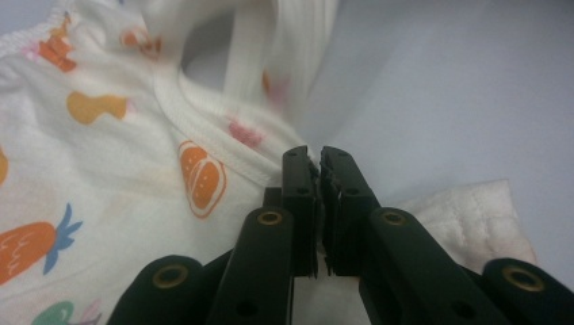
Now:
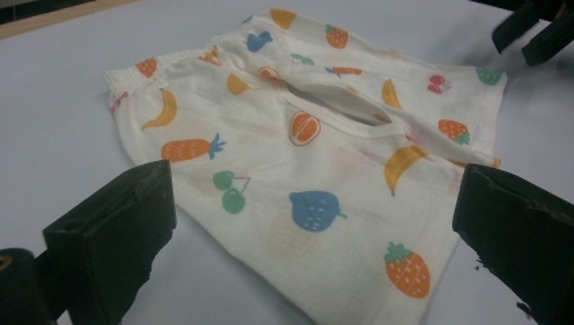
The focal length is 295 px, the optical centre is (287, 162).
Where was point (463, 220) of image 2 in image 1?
on the gripper
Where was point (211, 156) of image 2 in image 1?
[49, 263]
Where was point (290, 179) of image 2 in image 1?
hidden
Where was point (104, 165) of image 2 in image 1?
out of view
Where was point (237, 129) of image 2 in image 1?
[103, 188]
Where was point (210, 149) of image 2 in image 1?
[53, 245]
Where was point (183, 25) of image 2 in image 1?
out of view
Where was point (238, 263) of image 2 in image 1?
out of view
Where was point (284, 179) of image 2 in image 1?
hidden
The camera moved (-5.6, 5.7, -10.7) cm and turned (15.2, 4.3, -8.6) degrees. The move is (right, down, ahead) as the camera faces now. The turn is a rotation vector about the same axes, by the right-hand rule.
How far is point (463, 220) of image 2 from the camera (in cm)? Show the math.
Same point in image 1: it moves with the camera, so can't triangulate
Depth: about 8.2 cm
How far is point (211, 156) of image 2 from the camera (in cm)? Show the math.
Same point in image 1: (49, 263)
Lens distortion: small
Without the rotation = (49, 263) rotated by (-15.2, -4.3, 8.6) degrees = (-47, 324)
Disparity in x = -47 - 211 = -258 px
Pixels from centre = -47 - 287 = -334 px
Depth = (focal length * move right - pixels from centre * move ahead) / disparity = (295 * (-5.6) - (-334) * (-10.7)) / (-258) = (-1652 - 3573.8) / (-258) = -5225.8 / (-258) = 20.3 cm
